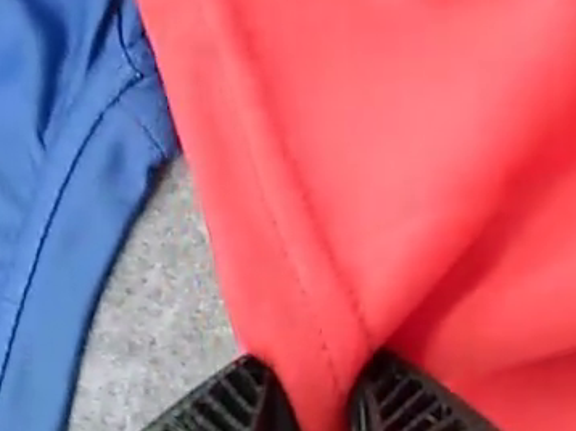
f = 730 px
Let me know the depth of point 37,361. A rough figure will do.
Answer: 7 inches.
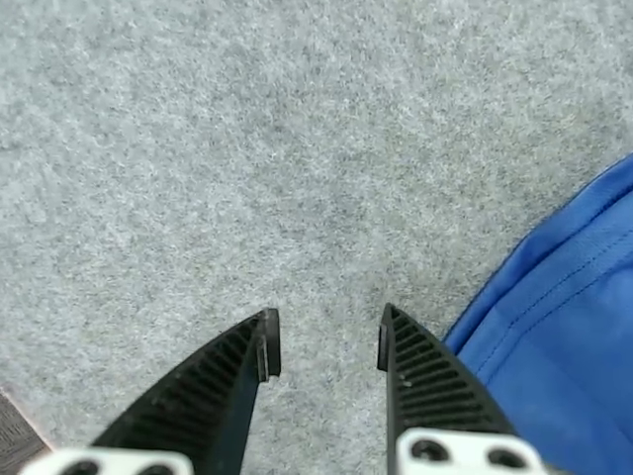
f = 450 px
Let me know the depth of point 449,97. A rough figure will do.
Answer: 7 inches.
